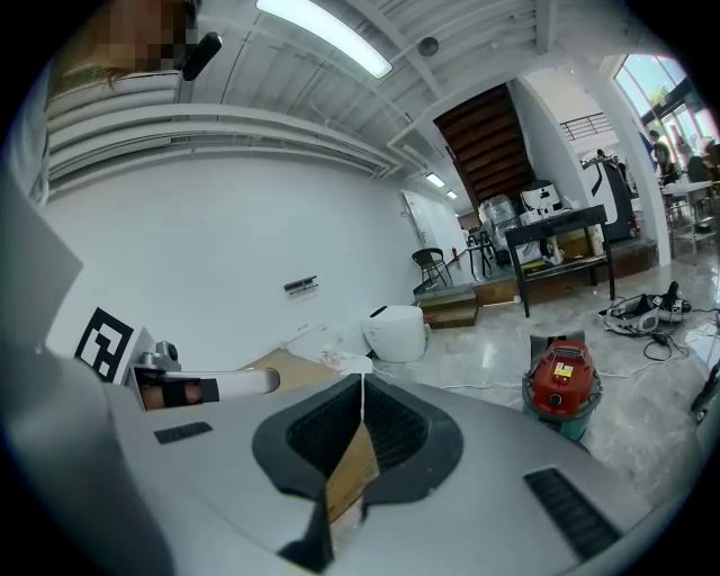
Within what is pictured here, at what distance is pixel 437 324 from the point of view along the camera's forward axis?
1929 millimetres

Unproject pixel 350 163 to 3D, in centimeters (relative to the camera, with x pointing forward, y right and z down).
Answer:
(209.4, -17.6, -181.0)

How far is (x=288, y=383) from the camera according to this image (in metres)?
0.607

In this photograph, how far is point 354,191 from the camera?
2.280 m

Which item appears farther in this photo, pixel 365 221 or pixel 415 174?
pixel 415 174

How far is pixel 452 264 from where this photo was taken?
4.526m

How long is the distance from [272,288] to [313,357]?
63.7 cm

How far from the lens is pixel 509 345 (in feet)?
3.577

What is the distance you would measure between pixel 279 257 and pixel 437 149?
3.263m

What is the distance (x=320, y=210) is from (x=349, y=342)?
1.463m

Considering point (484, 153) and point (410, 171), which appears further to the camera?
point (410, 171)

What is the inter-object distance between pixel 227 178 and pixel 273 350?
5.135ft

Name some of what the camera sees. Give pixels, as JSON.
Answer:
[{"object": "vacuum cleaner", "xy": [563, 388]}]

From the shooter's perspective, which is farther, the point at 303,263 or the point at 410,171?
the point at 410,171

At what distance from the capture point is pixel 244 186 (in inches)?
48.37

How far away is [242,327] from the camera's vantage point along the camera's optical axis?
1.065 m

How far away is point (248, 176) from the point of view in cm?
125.8

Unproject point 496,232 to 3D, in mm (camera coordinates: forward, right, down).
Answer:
(2250, 2158, -941)
